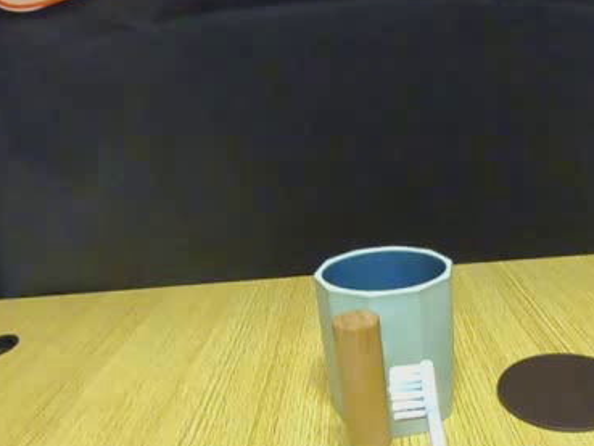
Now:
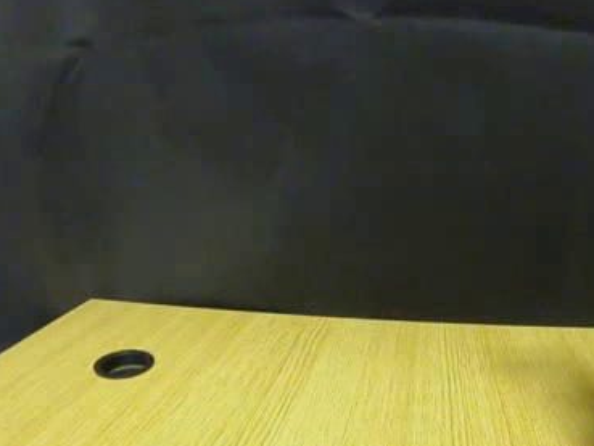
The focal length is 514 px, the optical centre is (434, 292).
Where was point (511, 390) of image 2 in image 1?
[291, 330]
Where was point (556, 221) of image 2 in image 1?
[332, 174]
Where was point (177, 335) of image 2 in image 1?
[41, 318]
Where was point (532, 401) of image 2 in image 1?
[305, 337]
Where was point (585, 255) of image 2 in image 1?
[367, 201]
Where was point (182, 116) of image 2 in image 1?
[24, 133]
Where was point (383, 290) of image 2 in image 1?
[200, 257]
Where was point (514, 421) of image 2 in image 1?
[282, 354]
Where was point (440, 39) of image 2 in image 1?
[204, 32]
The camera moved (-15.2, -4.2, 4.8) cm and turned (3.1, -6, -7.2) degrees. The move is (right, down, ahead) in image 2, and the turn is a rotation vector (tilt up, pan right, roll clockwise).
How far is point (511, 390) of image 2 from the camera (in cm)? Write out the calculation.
Match in image 1: (291, 330)
Lens distortion: too large to triangulate
Estimated depth ≈ 42.0 cm
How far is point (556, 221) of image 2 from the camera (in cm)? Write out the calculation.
Match in image 1: (332, 174)
Lens distortion: too large to triangulate
Estimated depth ≈ 48.2 cm
